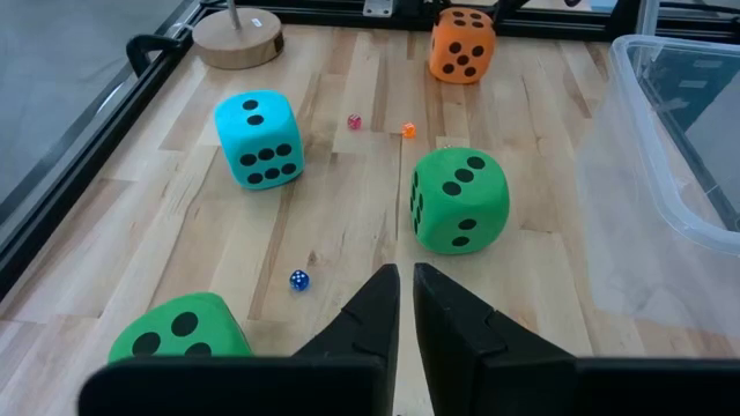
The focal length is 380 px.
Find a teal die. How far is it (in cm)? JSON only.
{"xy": [256, 120], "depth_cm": 38.7}
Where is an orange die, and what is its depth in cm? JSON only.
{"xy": [464, 35], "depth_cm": 50.7}
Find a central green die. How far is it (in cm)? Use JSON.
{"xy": [458, 179], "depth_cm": 33.8}
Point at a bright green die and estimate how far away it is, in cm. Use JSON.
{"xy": [189, 327], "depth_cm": 24.9}
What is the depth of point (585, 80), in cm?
58.0
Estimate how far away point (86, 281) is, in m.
0.355
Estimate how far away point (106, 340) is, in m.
0.322
